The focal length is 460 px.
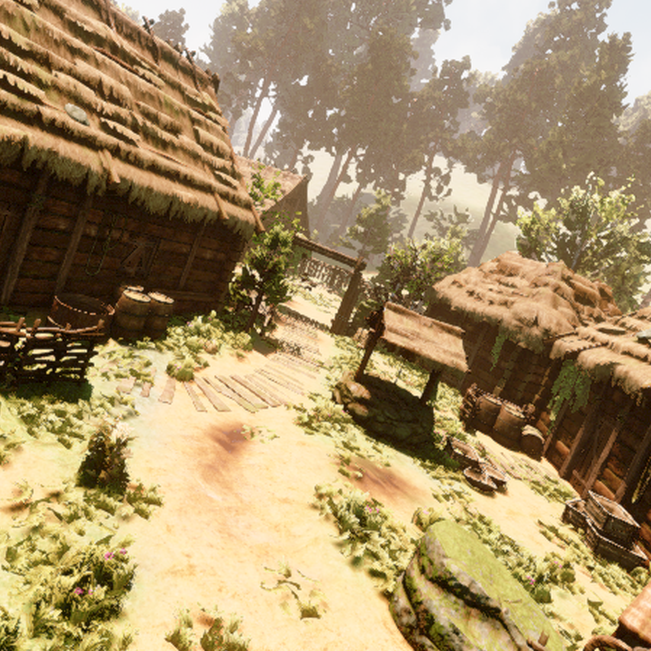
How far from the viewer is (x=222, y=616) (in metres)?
5.05

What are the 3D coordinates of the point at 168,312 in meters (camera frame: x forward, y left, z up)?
(11.21, 3.89, 0.36)

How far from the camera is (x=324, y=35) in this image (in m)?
59.9

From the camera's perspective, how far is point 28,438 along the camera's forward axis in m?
6.09

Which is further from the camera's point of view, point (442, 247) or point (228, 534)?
point (442, 247)

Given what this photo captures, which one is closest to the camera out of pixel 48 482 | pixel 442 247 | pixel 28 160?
pixel 48 482

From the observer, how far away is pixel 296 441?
9.10 m

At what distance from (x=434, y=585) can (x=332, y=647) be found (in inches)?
52.8

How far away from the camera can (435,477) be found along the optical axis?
413 inches

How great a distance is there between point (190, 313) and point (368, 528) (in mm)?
9833

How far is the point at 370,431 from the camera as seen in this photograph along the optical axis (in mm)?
11200

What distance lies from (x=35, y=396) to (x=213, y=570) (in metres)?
3.68

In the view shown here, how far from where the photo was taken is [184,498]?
6.49 metres

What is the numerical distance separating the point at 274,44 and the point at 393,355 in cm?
5874

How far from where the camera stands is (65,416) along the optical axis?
688 cm

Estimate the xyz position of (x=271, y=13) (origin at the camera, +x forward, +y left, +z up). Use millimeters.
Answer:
(59853, 7497, 43461)

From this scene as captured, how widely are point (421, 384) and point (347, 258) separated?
265 inches

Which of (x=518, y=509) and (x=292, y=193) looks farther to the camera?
(x=292, y=193)

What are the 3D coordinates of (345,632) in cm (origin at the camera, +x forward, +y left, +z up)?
(559, -19, -337)

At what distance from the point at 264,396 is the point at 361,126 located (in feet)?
180

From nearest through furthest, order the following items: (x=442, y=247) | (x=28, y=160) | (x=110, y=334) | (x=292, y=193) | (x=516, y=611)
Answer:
(x=516, y=611), (x=28, y=160), (x=110, y=334), (x=292, y=193), (x=442, y=247)

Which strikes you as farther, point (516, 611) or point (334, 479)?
point (334, 479)

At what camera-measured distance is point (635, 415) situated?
12322 mm
